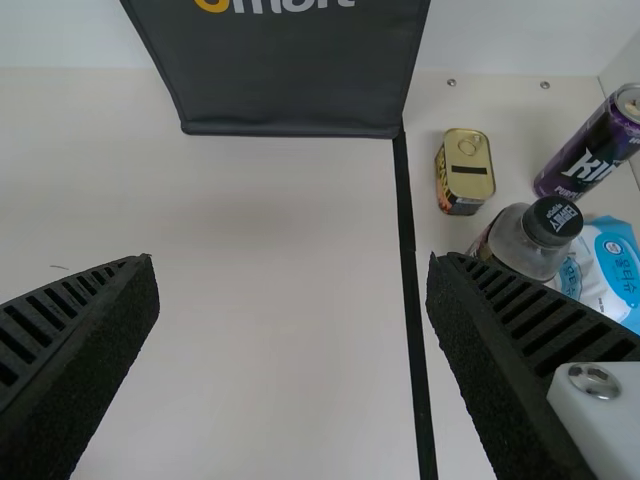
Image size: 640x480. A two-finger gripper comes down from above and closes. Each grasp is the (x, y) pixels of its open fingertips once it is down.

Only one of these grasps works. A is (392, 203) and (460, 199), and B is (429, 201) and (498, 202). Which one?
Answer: B

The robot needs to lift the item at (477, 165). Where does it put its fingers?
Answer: [[429, 190], [493, 204]]

